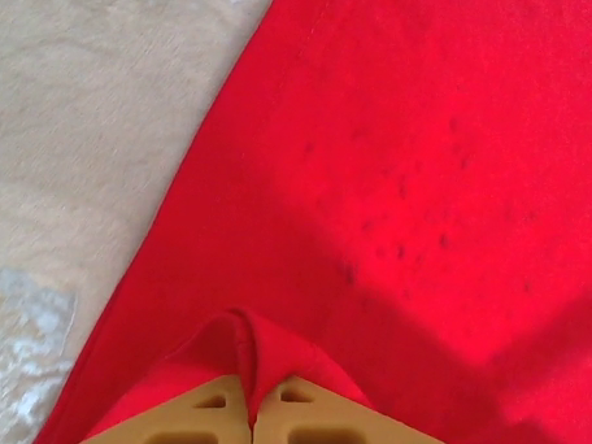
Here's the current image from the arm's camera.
Prompt: How big is the depth gap between the spot at (199, 116) and the spot at (138, 426) in inches?
Response: 2.6 inches

Prompt: What is the depth value of the spot at (175, 30) in inches?
Response: 5.3 inches

Prompt: Straight-line distance, the spot at (182, 99) to the spot at (61, 62) in inches?
Response: 1.3 inches

Prompt: What's the distance from my viewpoint to the spot at (182, 99) in inches?
Response: 5.3 inches

Prompt: Report the depth value at the spot at (125, 284). I need it in inches.
Response: 5.3 inches

Prompt: how about the spot at (7, 0), is it farther than 6 inches from the camera
Yes or no?
Response: no

